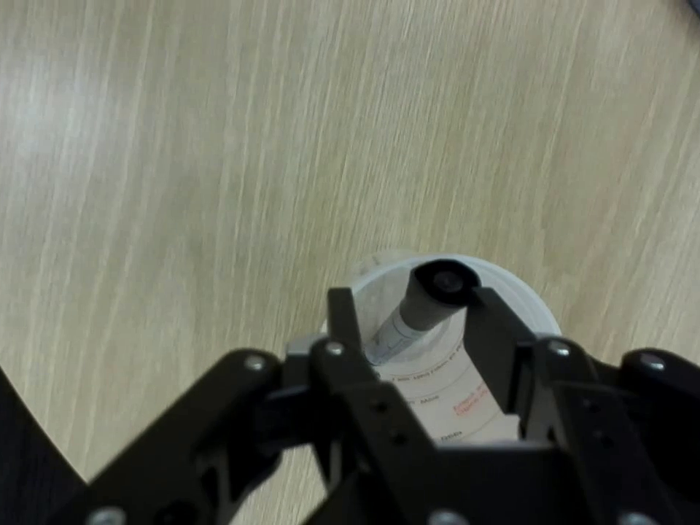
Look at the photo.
Q: Check: the spot at <399, 409> nearer than 5 cm to camera? Write 1 for yes and 0 for no.
A: 0
Q: What's the distance to the spot at <389, 84> from the camera position (centimetres)? Just the number.
A: 28.0
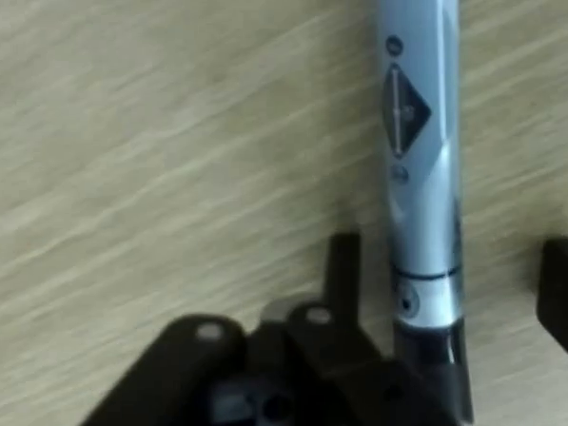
Q: Check: the wood-grain table at pixel <43, 144> nearer than 32 cm to camera? Write 1 for yes and 0 for no.
A: 1
Q: What's the distance to the marker at pixel <420, 95> from the camera position (centimetres)? Just the number.
A: 13.2
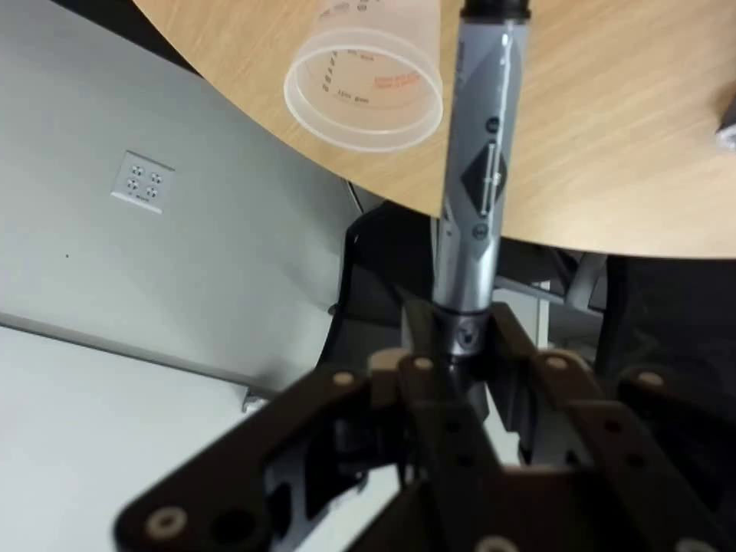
Q: Check: the marker at pixel <481, 153> nearer than 8.4 cm to camera? Write 1 for yes and 0 for no.
A: 0
Q: What's the distance to the spot at <411, 464> from the camera position (centimetres)? Just the number.
A: 10.9
